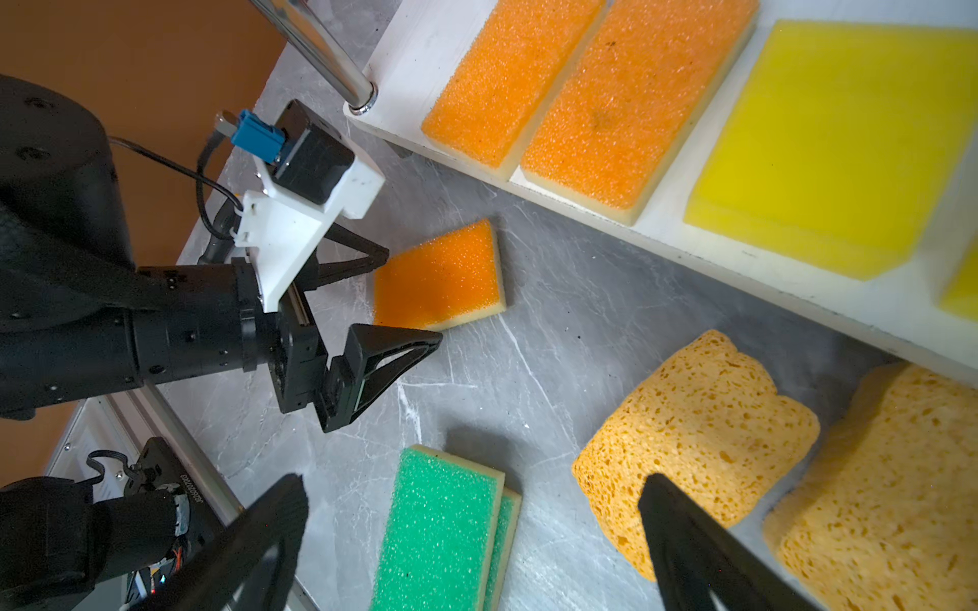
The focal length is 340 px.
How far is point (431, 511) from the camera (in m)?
0.211
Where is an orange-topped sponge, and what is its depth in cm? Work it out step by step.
Pixel: (436, 285)
Edges: (423, 243), (448, 327)
Size in pixels = √((448 - 423)² + (327 - 243)²) = 88 px
Physical size ≈ 7.1 cm
Depth = focal length · physical size / size in pixels = 340 · 7.1 / 88 = 27.4 cm
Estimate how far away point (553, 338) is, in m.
0.248
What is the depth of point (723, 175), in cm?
14.5
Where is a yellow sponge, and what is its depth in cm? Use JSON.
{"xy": [871, 531], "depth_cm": 14.5}
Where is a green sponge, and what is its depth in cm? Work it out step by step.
Pixel: (433, 571)
Edges: (386, 526), (493, 546)
Size in pixels = √((493 - 386)² + (546 - 526)²) = 109 px
Physical size ≈ 6.9 cm
Depth = focal length · physical size / size in pixels = 340 · 6.9 / 109 = 21.5 cm
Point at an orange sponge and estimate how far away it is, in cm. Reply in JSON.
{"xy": [484, 117], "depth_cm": 21.2}
